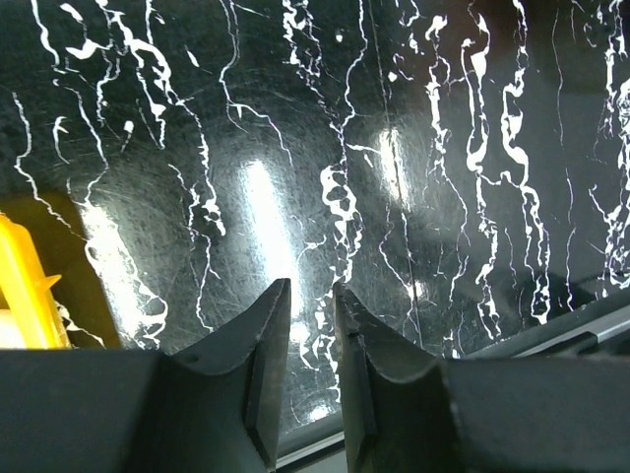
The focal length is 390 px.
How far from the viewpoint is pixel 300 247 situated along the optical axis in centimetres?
29.1

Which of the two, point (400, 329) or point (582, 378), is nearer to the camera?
point (582, 378)

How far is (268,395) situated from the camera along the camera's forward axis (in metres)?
0.096

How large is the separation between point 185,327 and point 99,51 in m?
0.186

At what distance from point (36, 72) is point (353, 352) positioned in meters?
0.251

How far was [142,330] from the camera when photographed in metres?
0.266

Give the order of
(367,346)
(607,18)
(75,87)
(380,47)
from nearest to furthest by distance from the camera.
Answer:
1. (367,346)
2. (75,87)
3. (380,47)
4. (607,18)

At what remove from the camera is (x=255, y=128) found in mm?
265

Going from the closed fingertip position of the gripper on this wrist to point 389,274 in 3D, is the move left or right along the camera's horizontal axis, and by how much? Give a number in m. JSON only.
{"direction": "right", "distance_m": 0.062}

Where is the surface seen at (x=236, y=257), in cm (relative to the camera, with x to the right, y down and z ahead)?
(-5.8, 1.3, 27.7)

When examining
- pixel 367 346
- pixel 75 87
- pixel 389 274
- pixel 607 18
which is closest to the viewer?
pixel 367 346

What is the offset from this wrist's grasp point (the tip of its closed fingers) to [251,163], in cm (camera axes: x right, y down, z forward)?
(-4.3, -7.3, 11.9)

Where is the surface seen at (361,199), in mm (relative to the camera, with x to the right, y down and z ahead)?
(35, -31, 299)

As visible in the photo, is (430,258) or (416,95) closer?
(416,95)

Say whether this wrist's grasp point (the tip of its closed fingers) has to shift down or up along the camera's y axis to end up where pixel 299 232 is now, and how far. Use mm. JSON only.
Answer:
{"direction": "up", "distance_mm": 25}

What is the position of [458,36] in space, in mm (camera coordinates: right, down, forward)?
(111, -160, 299)

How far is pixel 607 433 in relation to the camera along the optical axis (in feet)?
0.100

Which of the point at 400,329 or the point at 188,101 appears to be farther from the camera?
the point at 400,329

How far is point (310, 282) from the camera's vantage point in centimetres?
29.8

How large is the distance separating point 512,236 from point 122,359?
1.229ft

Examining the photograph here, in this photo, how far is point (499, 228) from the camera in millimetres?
346

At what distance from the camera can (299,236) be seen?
0.947ft

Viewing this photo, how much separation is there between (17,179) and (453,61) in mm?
315

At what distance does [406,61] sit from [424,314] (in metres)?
0.208

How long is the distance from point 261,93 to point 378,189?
0.371 feet

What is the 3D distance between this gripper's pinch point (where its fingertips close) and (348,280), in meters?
0.162

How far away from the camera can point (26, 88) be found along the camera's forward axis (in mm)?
221
